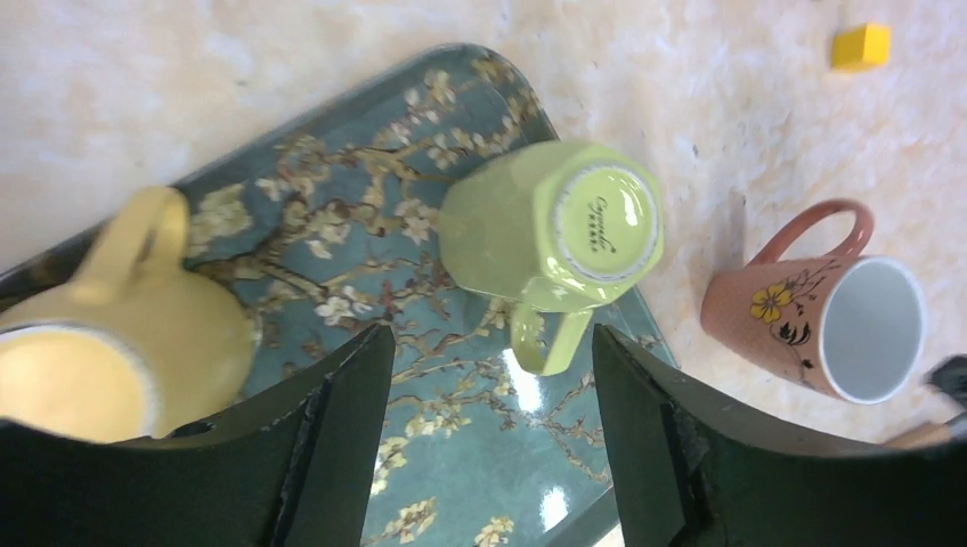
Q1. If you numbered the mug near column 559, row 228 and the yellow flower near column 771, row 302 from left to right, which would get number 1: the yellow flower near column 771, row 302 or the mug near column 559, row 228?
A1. The mug

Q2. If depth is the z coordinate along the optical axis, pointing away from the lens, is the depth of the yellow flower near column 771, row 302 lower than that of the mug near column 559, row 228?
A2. No

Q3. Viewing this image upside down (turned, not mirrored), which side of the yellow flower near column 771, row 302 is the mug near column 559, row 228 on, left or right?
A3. Right

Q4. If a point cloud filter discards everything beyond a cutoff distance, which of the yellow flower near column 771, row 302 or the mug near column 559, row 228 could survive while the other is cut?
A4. The mug

